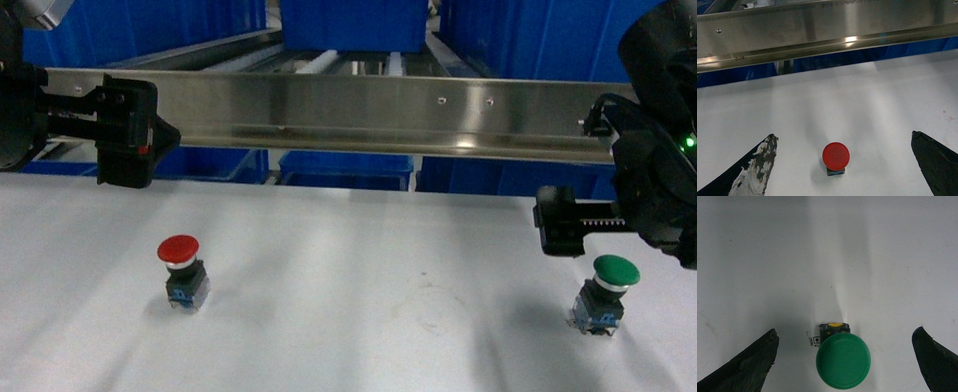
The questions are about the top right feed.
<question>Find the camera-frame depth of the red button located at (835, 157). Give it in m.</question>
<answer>Looks like 0.226 metres.</answer>
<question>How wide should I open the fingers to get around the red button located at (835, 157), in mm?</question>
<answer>It's about 38 millimetres across.</answer>
